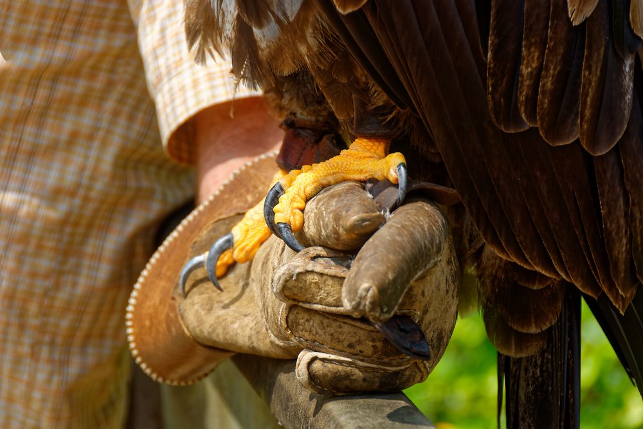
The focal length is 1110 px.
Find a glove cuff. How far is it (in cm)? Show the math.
Position in the image: (162, 280)
Endpoints: (146, 373), (262, 155)
Apparent span = sqrt((262 - 146)^2 + (373 - 155)^2) = 247 px
Actual span: about 18.1 cm
Depth = focal length * actual span / apparent span = 1110 * 18.1 / 247 = 81.3 cm
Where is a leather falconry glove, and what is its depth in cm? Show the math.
Position in the image: (325, 296)
Endpoints: (132, 337), (456, 265)
Apparent span = sqrt((456 - 132)^2 + (337 - 265)^2) = 332 px
Actual span: about 18.0 cm
Depth = focal length * actual span / apparent span = 1110 * 18.0 / 332 = 60.2 cm
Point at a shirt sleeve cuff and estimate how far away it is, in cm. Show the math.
Position in the image: (192, 101)
Endpoints: (163, 142), (226, 61)
Apparent span = sqrt((226 - 163)^2 + (142 - 61)^2) = 103 px
Actual span: about 8.0 cm
Depth = focal length * actual span / apparent span = 1110 * 8.0 / 103 = 86.2 cm
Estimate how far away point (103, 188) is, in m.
0.994
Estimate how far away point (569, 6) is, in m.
0.609
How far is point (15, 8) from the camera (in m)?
0.921
